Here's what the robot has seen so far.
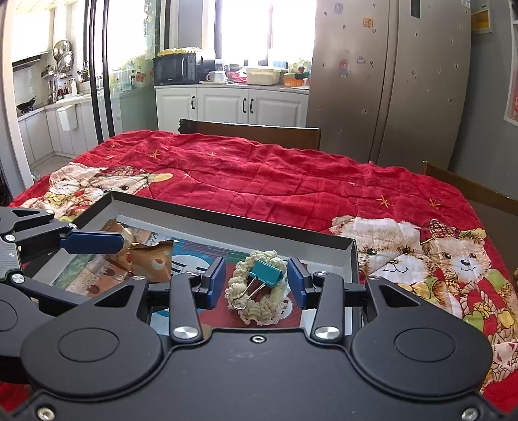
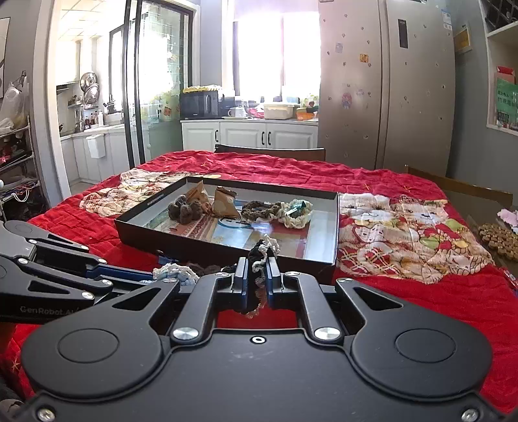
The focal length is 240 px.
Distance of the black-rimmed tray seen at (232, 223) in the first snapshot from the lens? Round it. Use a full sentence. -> Relative to the camera, the black-rimmed tray seen at (232, 223) in the first snapshot sits at a depth of 0.26 meters.
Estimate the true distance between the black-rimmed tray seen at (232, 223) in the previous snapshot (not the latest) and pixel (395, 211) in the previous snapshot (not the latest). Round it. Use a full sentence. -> Measured point to point, the black-rimmed tray seen at (232, 223) in the previous snapshot (not the latest) and pixel (395, 211) in the previous snapshot (not the latest) are 0.26 meters apart.
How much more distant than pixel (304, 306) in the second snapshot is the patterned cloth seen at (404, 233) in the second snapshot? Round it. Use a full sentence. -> Subtracting the depth of pixel (304, 306) in the second snapshot from that of the patterned cloth seen at (404, 233) in the second snapshot gives 0.28 meters.
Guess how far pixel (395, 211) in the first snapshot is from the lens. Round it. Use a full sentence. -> The depth of pixel (395, 211) in the first snapshot is 0.34 meters.
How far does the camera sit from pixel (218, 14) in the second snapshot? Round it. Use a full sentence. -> In camera coordinates, pixel (218, 14) in the second snapshot has a depth of 1.98 meters.
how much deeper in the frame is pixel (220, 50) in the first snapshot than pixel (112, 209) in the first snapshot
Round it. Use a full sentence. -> Pixel (220, 50) in the first snapshot is more remote from the camera than pixel (112, 209) in the first snapshot by 1.65 meters.
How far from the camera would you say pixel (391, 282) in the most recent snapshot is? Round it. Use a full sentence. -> Relative to the camera, pixel (391, 282) in the most recent snapshot sits at a depth of 0.25 meters.
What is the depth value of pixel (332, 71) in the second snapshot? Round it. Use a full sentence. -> Relative to the camera, pixel (332, 71) in the second snapshot sits at a depth of 1.27 meters.
